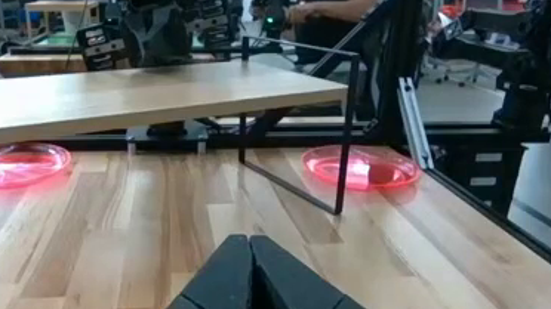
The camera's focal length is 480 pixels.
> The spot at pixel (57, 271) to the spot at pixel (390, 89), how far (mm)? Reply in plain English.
Approximately 575 millimetres.
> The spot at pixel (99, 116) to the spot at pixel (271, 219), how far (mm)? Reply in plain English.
Approximately 254 millimetres.
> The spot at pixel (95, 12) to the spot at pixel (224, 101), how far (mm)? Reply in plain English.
Approximately 322 millimetres.
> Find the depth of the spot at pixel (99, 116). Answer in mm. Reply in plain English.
The depth is 341 millimetres.
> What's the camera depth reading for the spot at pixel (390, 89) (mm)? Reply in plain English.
About 791 millimetres from the camera.
